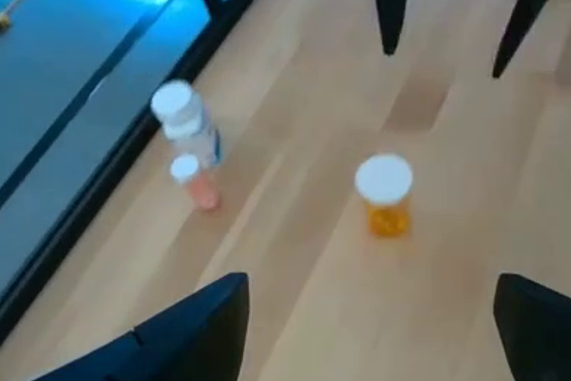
**Would moving the gripper leftward in the image take it from the white cap seen at <384, 173> toward the white bottle seen at <188, 128>?**
yes

**Which way, left or right in the camera's view, would the white cap seen at <384, 173> move if kicked on the side turned away from the white bottle seen at <188, 128>?**
left

**Should someone push the pink bottle seen at <188, 173> rightward, as the camera sees it, to bring it within the gripper's reach?**
yes

**Starting at the middle of the photo, does the path to the pink bottle seen at <188, 173> head towards or away from the right border?**
away from

